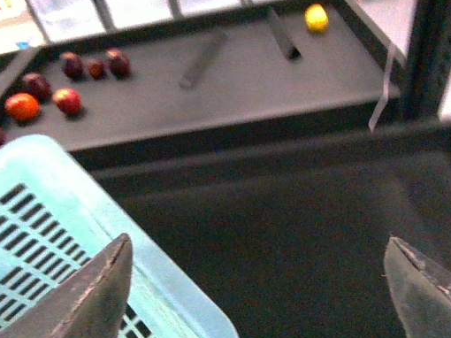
the small orange fruit at (22, 105) broader than 0.05 metres
(Y/N) Y.
If you measured straight from the dark purple fruit at (35, 87) to the small orange fruit at (22, 105) with a ruler, what would you get? In meters, please. 0.108 metres.
Give the depth of the dark purple fruit at (35, 87) relative to the camera. In meters, please. 1.140 metres.
